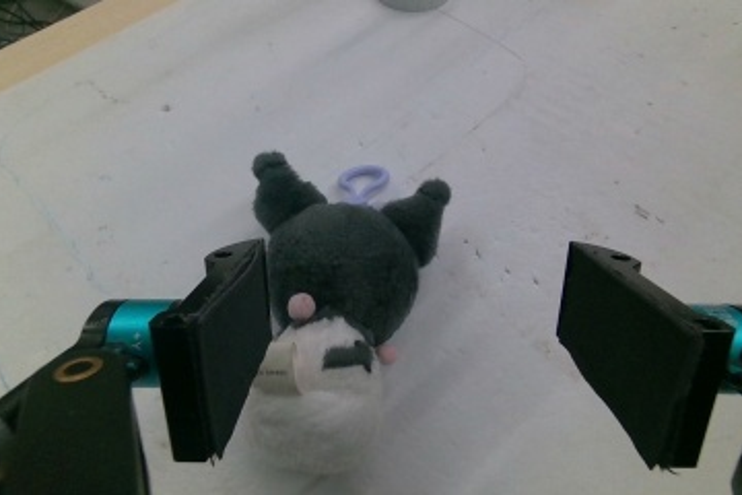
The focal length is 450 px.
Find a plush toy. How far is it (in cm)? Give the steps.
Location: (347, 250)
Edges: (302, 468), (347, 204)
Apparent span = √((347 - 302)² + (468 - 204)²) = 268 px
Actual span ≈ 9.7 cm
Distance from the camera = focal length · actual span / apparent span = 450 · 9.7 / 268 = 16.3 cm
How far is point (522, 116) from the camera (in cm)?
26.8
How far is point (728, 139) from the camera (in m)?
0.257
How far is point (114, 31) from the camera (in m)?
0.341
